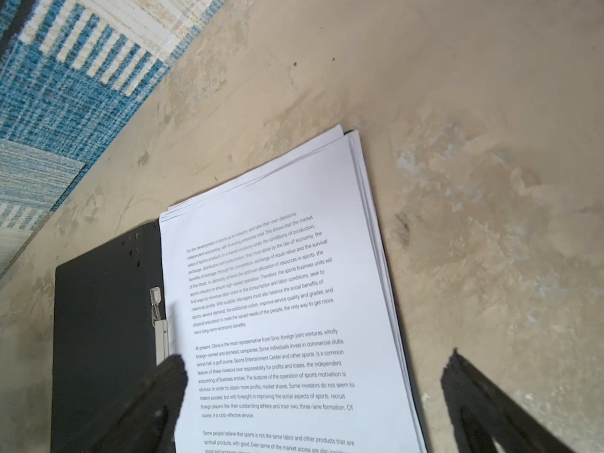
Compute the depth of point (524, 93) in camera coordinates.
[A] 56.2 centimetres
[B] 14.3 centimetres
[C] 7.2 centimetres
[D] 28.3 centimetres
[B]
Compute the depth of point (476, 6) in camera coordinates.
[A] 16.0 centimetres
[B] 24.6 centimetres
[A]
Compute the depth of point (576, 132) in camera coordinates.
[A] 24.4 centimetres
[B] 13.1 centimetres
[B]
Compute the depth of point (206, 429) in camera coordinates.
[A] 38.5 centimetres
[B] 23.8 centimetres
[B]
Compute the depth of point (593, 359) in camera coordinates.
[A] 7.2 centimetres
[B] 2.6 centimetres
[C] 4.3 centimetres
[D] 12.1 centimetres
[D]
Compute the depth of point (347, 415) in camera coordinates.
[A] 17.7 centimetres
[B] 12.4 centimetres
[A]
